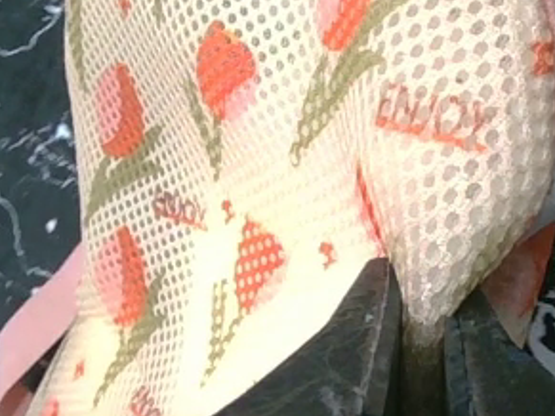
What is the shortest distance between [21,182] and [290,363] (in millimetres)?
278

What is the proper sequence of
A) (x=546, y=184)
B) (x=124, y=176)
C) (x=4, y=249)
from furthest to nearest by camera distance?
(x=4, y=249) → (x=124, y=176) → (x=546, y=184)

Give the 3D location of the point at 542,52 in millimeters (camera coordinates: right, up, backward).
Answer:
(39, 23, -116)

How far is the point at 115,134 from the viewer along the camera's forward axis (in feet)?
0.682

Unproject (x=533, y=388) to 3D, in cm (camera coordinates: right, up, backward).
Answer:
(2.8, -2.0, -8.7)

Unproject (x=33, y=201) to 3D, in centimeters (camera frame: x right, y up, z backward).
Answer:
(-9.4, 0.3, -35.1)

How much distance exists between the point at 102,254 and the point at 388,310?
0.117 meters

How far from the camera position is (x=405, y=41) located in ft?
0.413

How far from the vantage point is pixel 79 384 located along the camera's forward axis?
22.2cm

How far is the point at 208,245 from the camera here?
18.9 cm

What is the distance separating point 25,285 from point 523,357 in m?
0.282

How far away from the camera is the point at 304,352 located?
104 millimetres

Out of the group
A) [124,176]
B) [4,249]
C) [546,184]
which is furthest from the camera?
[4,249]

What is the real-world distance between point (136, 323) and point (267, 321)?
4.9 cm

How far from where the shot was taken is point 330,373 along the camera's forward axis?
96mm

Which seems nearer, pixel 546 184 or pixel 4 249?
pixel 546 184

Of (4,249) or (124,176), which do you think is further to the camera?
(4,249)

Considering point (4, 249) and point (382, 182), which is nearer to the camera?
point (382, 182)

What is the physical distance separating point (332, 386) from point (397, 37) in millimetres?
60

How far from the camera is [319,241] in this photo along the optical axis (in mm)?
158

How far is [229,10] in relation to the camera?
165 millimetres

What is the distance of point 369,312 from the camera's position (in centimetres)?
11.7
